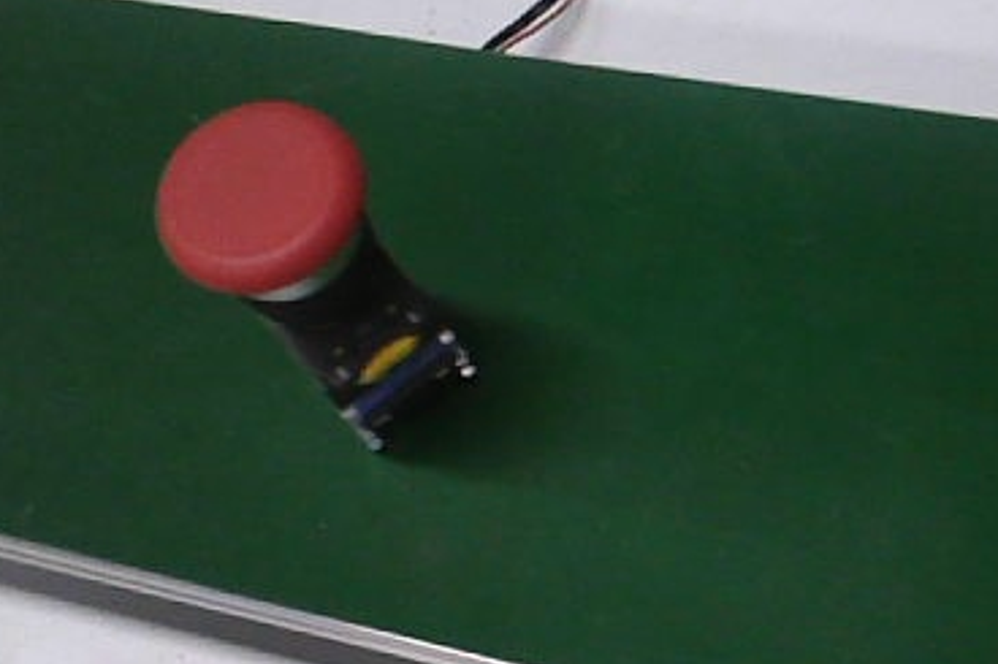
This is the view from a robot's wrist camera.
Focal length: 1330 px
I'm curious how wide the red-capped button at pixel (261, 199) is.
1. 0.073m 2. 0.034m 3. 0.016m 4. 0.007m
2
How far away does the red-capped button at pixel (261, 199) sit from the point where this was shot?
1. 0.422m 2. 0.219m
2
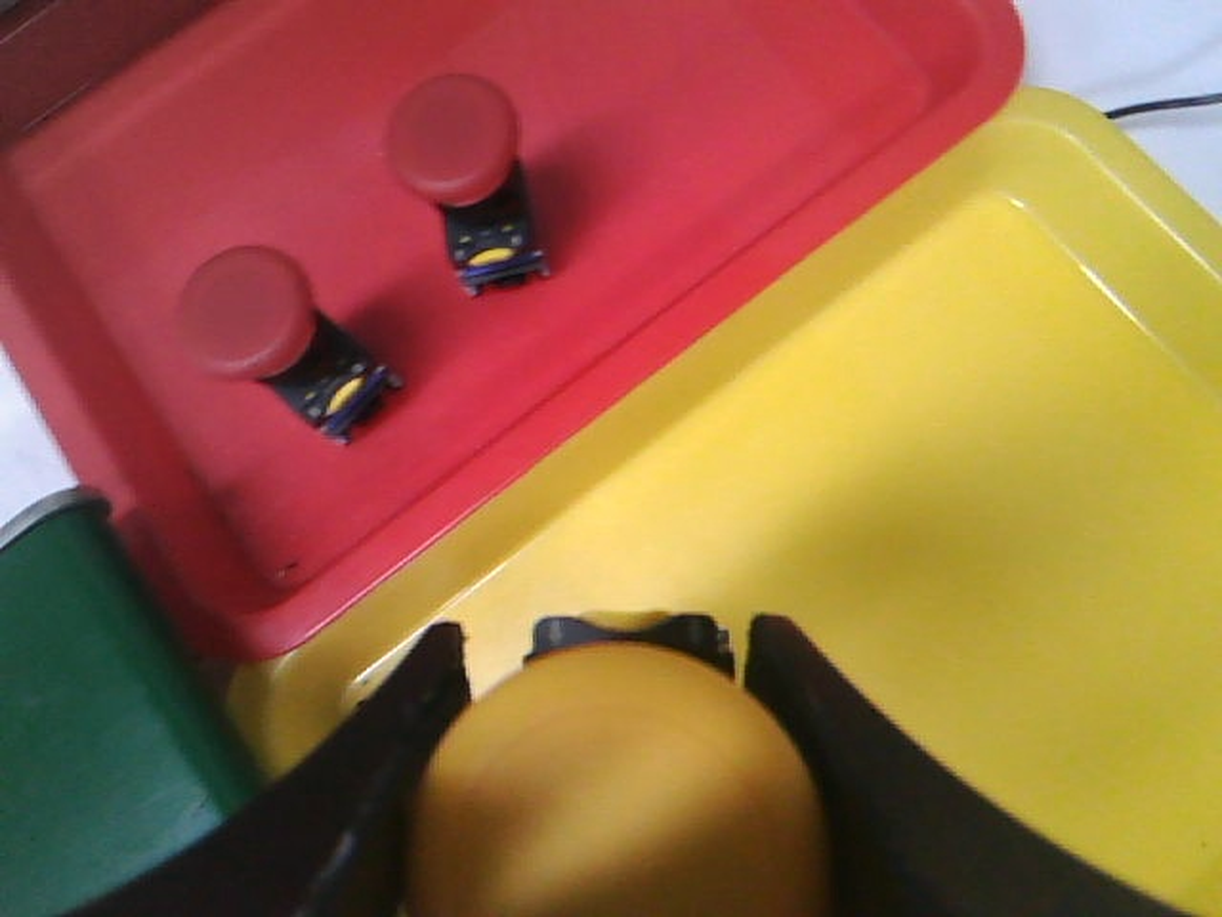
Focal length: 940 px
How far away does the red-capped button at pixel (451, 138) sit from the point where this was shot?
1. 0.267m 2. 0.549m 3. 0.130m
1
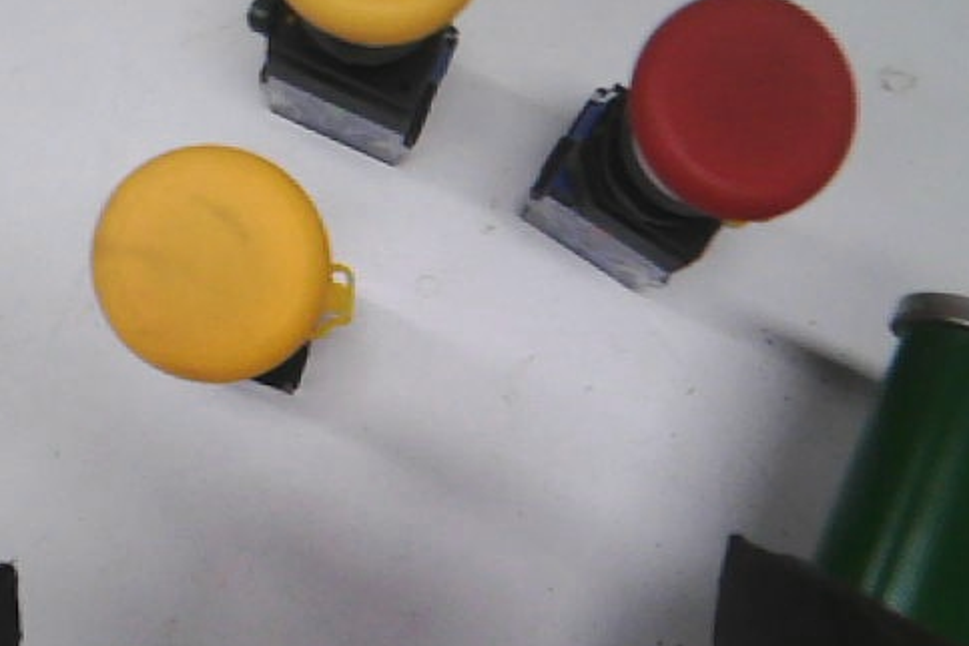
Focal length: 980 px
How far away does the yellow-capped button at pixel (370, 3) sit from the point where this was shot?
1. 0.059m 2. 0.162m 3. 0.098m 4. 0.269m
2
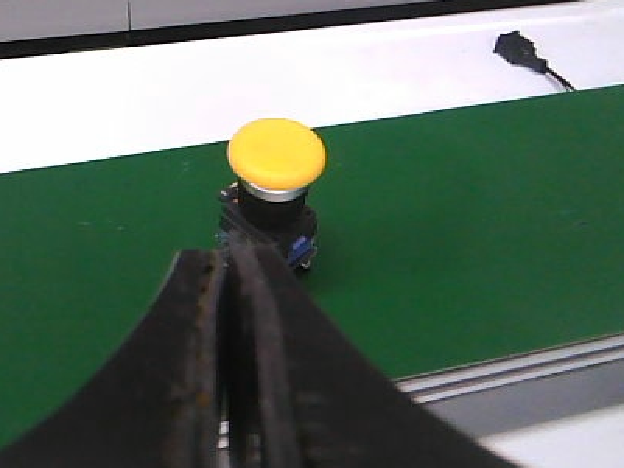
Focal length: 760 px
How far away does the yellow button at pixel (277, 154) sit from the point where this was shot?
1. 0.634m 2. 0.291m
2
